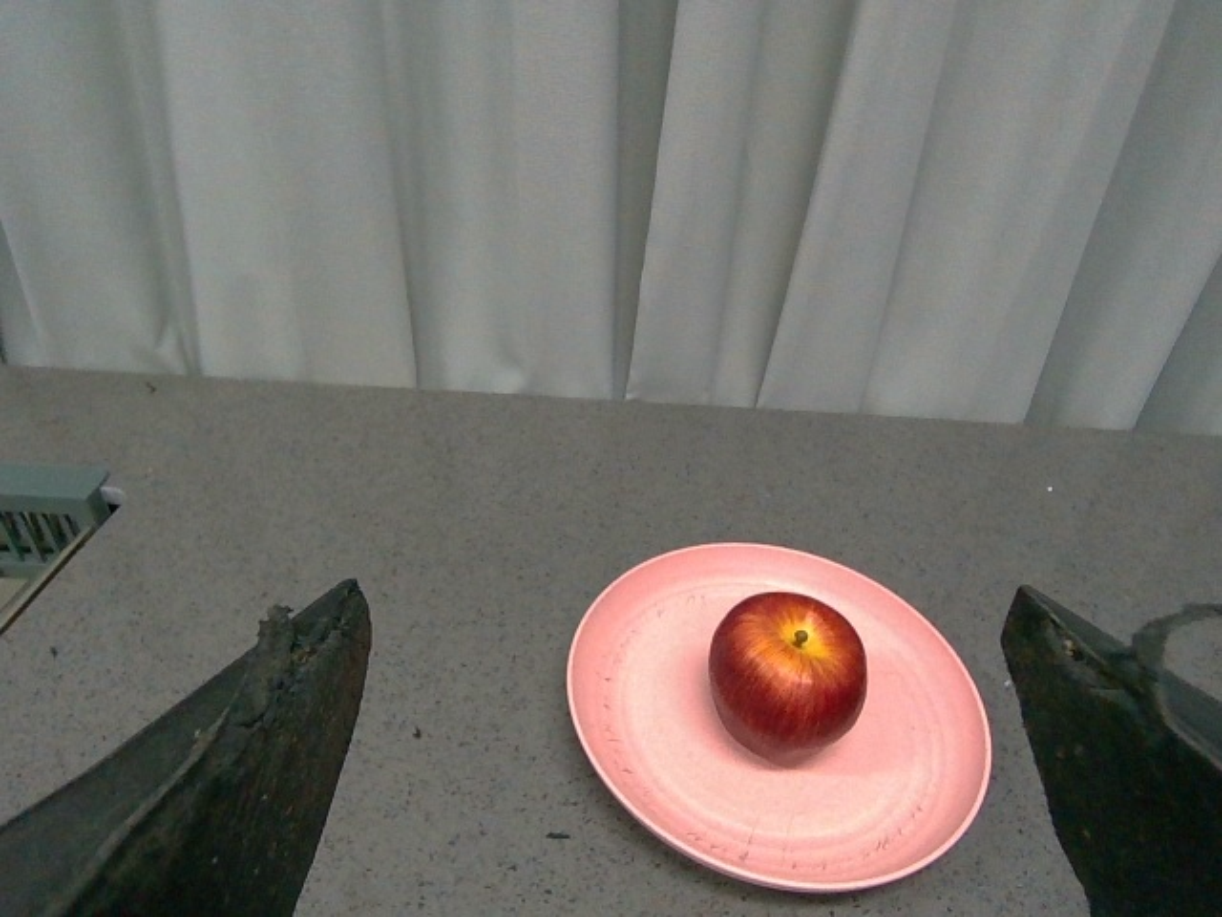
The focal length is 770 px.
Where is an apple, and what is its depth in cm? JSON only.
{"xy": [787, 673], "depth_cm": 36.5}
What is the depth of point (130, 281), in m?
0.687
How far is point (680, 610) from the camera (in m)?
0.480
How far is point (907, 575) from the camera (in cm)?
54.0
